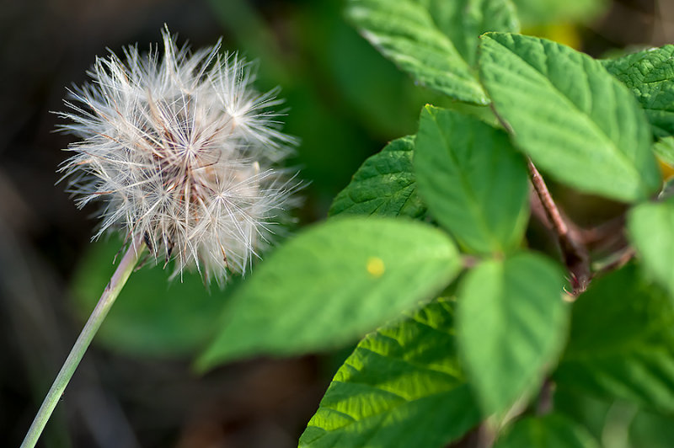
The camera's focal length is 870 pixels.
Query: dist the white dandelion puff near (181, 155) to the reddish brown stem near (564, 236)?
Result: 6.0 centimetres.
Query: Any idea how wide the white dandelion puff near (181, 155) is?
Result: 3.6 centimetres.
